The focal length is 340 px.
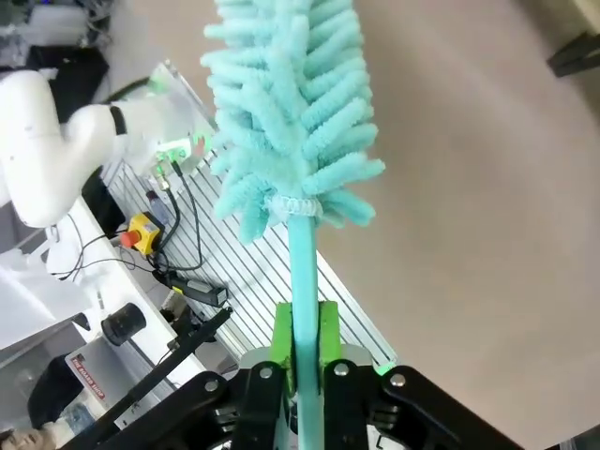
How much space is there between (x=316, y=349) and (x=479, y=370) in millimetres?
467

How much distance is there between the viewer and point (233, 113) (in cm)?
11.9

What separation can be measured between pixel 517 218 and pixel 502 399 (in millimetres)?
318

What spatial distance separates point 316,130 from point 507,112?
341 millimetres

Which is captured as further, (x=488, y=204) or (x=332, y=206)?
(x=488, y=204)

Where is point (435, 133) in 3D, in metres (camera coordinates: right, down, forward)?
(0.164, -0.119, 0.377)

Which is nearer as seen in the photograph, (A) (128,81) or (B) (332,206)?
(B) (332,206)

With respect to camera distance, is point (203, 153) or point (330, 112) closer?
point (330, 112)

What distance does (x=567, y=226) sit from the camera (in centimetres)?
33.7

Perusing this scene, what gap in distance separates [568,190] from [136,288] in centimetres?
90.7

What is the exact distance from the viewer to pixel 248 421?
0.079 meters

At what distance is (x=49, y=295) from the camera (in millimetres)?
673

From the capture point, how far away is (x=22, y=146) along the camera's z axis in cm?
36.0

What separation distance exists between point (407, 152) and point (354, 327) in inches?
16.17

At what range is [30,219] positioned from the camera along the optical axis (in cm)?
38.8

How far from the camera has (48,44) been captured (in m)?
1.329

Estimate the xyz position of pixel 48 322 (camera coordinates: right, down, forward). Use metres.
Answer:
(-0.583, 0.208, 0.612)

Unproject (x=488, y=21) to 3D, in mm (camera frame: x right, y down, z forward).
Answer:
(222, -248, 299)

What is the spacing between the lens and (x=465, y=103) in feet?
1.146

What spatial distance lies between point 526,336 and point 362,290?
0.865ft

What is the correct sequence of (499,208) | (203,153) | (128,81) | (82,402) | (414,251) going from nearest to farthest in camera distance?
(499,208), (414,251), (203,153), (82,402), (128,81)

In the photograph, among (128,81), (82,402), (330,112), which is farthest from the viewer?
(128,81)

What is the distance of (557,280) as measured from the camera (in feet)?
1.188
